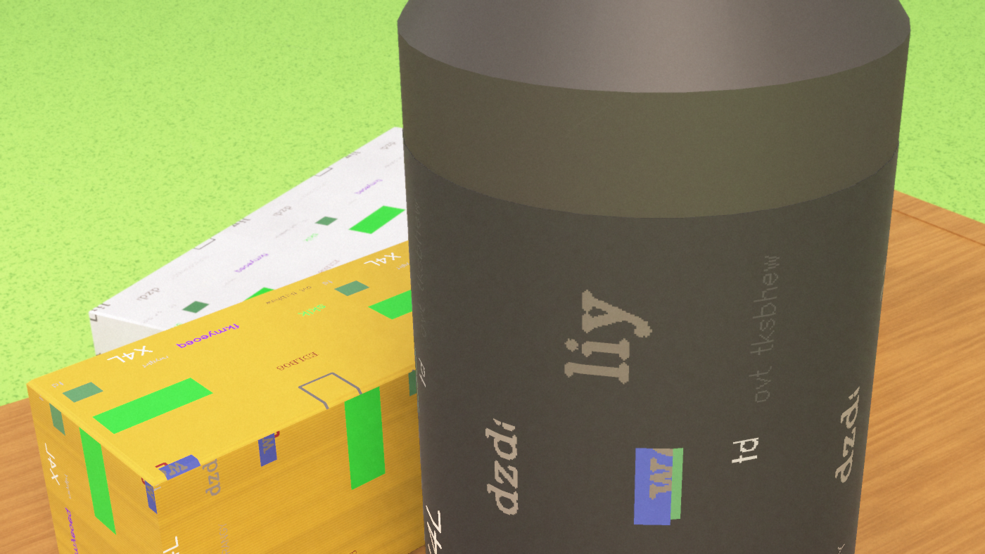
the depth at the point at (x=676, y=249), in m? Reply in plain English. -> 0.161 m, roughly.
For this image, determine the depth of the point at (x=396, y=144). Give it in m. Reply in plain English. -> Roughly 0.861 m.
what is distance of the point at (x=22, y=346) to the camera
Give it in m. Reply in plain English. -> It's roughly 0.747 m from the lens.
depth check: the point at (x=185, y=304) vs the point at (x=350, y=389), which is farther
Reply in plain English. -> The point at (x=185, y=304), it's more distant.
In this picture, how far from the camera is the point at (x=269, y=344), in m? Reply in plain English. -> That's 0.244 m.
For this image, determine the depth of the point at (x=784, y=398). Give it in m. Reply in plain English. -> Its depth is about 0.173 m.
